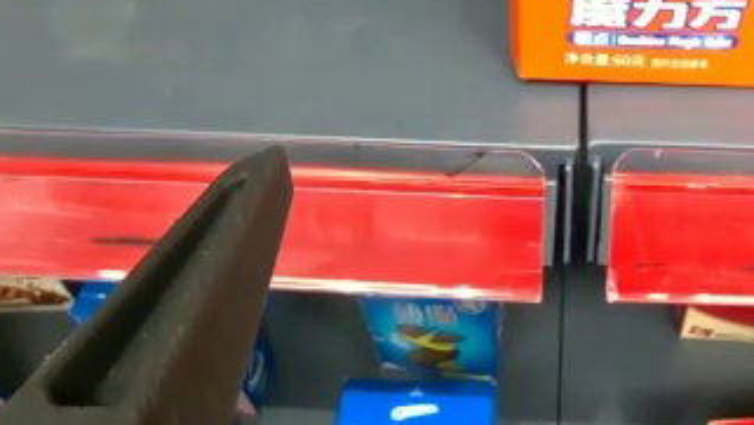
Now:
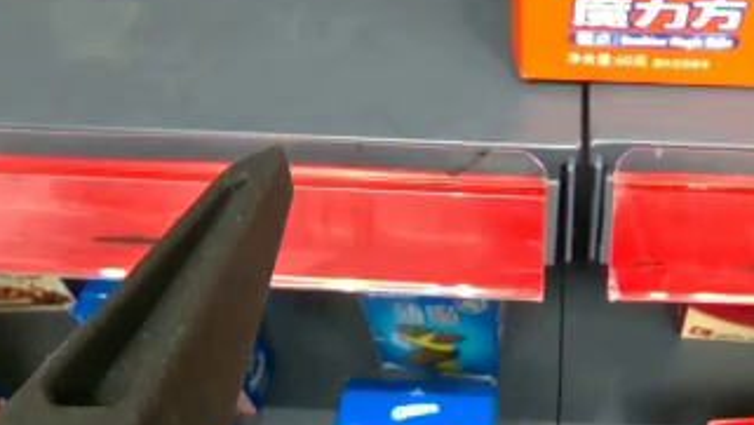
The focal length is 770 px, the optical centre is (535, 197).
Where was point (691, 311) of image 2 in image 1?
[691, 311]
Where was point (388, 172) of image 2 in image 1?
[385, 173]
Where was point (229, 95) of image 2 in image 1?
[225, 95]
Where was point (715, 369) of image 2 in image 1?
[715, 369]
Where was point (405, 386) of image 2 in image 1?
[404, 386]
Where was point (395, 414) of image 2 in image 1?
[395, 414]
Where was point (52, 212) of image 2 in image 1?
[49, 213]
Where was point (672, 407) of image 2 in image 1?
[672, 407]
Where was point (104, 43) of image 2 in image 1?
[100, 43]
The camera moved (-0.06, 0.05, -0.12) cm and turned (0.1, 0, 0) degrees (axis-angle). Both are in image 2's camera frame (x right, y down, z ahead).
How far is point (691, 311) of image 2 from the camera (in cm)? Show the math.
Match in image 1: (691, 311)
Lens distortion: small
With the camera's turn undone = (691, 311) rotated by (-0.1, 0, 0) degrees = (691, 312)
Shift in y = 312 - 311 = 1 px, too small to triangulate
Depth ≈ 61.1 cm
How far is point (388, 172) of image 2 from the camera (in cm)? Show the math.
Match in image 1: (385, 173)
Lens distortion: small
With the camera's turn undone = (385, 173) rotated by (-0.1, 0, 0) degrees = (385, 174)
Shift in x = 385 - 388 = -3 px, too small to triangulate
Depth ≈ 22.2 cm
